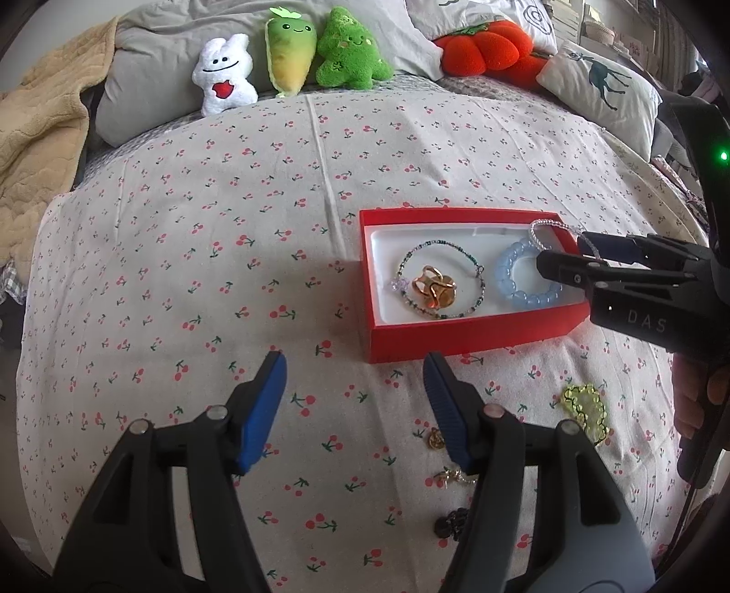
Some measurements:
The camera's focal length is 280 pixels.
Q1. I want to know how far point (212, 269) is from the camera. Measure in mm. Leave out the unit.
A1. 227

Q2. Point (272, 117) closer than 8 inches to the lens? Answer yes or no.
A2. no

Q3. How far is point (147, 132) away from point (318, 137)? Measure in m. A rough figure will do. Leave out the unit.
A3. 0.51

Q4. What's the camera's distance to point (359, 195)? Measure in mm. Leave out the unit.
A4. 269

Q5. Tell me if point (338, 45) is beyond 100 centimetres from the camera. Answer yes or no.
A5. no

